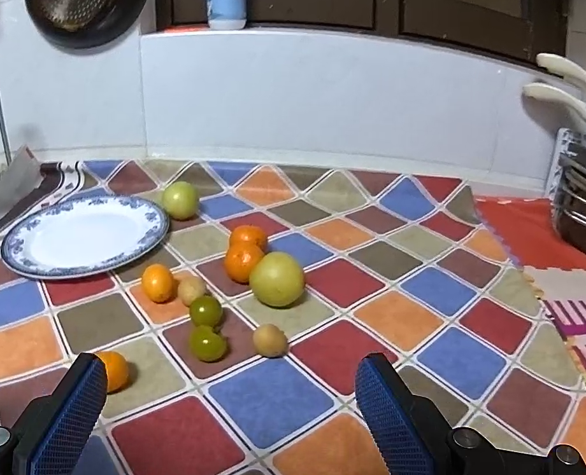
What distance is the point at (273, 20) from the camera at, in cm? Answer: 57.2 cm.
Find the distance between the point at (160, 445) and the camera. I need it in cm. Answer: 21.9 cm.
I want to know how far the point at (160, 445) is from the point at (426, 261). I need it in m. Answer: 0.354 m.
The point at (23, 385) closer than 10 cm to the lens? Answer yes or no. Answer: No.
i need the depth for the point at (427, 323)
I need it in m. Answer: 0.354 m.
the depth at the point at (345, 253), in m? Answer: 0.457 m.
